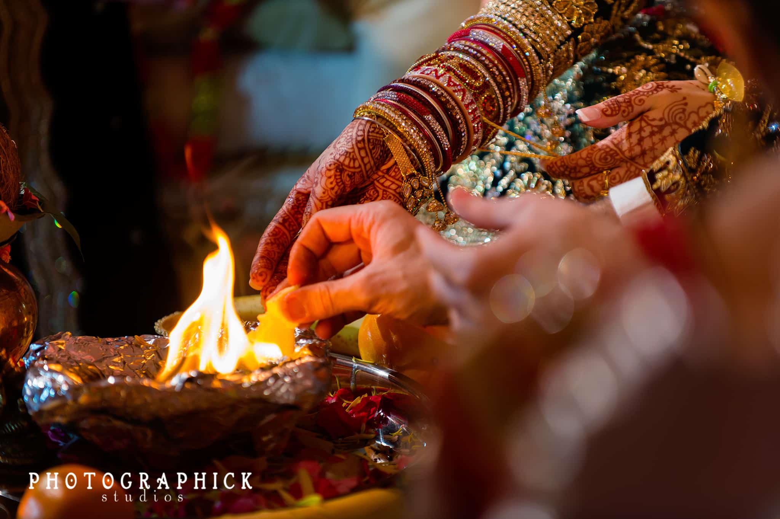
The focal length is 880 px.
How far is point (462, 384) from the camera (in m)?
0.356
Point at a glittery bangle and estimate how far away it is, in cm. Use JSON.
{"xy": [471, 81], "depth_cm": 63.5}
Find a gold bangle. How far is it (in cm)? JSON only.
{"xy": [402, 130], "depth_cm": 59.7}
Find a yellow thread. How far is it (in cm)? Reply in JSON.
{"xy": [522, 138], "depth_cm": 66.8}
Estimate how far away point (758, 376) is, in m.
0.332
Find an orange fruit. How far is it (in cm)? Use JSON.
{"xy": [401, 347], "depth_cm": 53.8}
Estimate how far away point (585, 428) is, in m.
0.332
